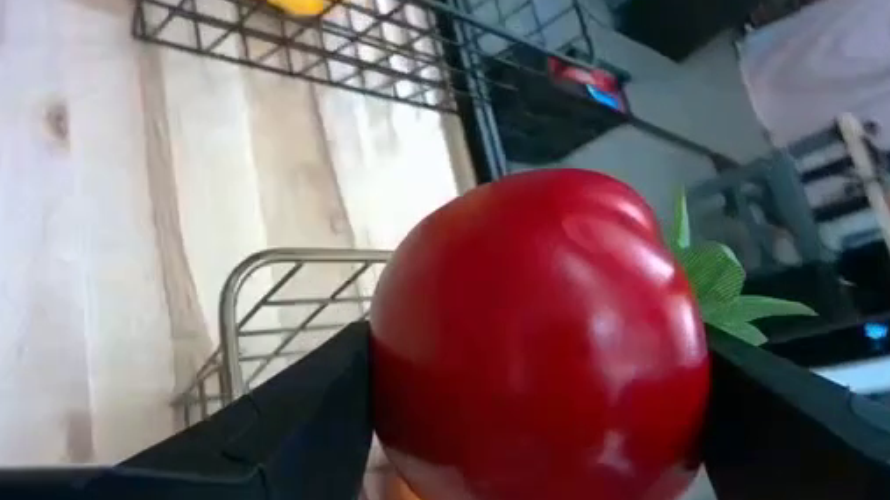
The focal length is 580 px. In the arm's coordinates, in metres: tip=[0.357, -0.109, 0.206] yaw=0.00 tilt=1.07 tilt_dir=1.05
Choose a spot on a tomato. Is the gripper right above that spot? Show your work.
Tomato: pixel (539, 353)
Going straight down, the gripper lands at: (546, 355)
Error right in the picture ≈ -0.022 m
Error up in the picture ≈ -0.010 m
Picture right, in the arm's axes = (cos(yaw), sin(yaw)) = (cos(0.00), sin(0.00)) = (1.000, 0.000)
Picture up, in the arm's axes = (-sin(yaw), cos(yaw)) = (0.000, 1.000)
Move = error right · picture right + error up · picture up = -0.022 · (1.000, 0.000) + (-0.010) · (0.000, 1.000) = (-0.022, -0.010) m
Goal = tip + move = (0.357, -0.109) + (-0.022, -0.010) = (0.335, -0.119) m
Distance to move = √((-0.022)² + (-0.010)²) = 0.024 m
Lined up (within 0.02 m)? 0.024 ≥ 0.02, so no
